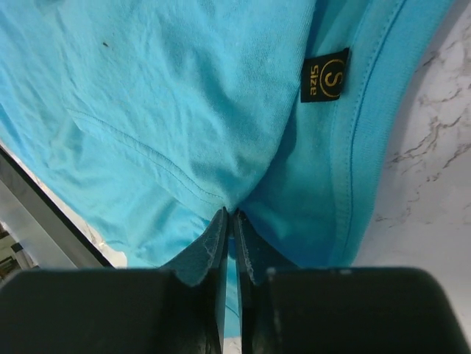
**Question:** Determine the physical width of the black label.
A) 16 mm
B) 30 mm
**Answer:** A

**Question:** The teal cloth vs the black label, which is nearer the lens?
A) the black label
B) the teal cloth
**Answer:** A

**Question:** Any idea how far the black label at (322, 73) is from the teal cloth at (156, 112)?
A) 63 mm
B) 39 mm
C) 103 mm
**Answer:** C

